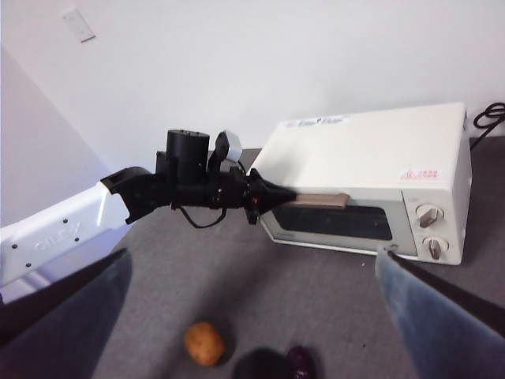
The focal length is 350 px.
[request] Left/right offset of the eggplant at 300,362 with respect to the end effector?
[reply] Roughly 0.3 in right.
[request] Estimate how far from the lens the eggplant at 300,362 is.
[reply] 3.3 in.
